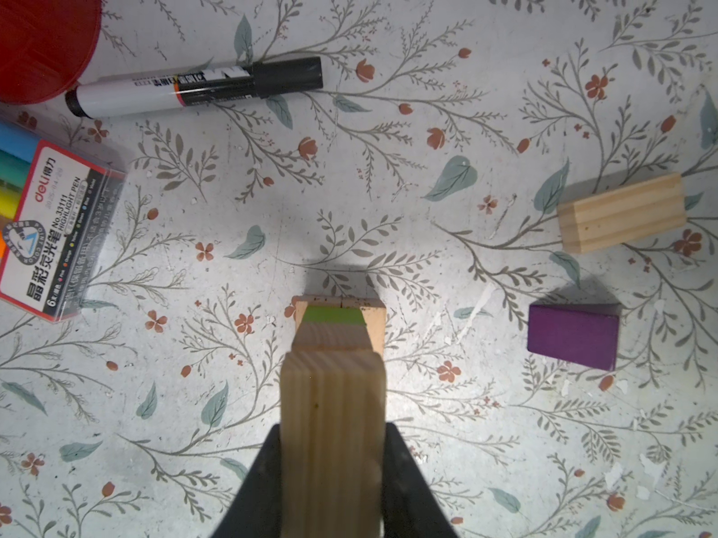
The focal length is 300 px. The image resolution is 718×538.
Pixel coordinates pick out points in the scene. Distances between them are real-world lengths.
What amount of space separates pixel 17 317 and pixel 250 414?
16.5cm

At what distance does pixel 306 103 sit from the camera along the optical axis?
18.0 cm

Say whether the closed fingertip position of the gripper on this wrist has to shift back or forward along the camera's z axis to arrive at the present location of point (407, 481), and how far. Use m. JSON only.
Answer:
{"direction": "back", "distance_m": 0.022}

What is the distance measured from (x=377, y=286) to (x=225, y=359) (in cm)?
11.0

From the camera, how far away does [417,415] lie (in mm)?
206

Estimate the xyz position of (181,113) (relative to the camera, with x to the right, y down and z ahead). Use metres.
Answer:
(-0.108, -0.088, 0.175)

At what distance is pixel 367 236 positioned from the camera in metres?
0.191

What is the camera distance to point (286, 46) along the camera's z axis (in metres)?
0.176

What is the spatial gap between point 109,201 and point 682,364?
374 millimetres

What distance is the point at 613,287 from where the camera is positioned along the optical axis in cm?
20.6

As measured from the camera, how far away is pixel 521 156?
19.3 cm

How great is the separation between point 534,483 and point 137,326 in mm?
284

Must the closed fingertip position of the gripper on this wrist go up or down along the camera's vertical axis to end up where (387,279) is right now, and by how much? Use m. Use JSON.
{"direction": "up", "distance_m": 0.045}

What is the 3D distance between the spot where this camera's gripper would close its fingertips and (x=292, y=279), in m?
0.112

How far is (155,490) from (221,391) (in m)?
0.085

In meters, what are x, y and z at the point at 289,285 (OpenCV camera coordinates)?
(-0.045, 0.010, 0.191)

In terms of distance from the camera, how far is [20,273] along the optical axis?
0.161 metres

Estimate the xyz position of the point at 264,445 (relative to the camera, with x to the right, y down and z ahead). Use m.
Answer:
(-0.026, 0.045, 0.080)

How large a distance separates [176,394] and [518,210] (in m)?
0.248

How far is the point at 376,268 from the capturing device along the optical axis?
0.194 meters

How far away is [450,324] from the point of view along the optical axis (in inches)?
7.92

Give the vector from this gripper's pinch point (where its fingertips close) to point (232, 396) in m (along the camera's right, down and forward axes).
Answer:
(-0.076, 0.029, 0.102)
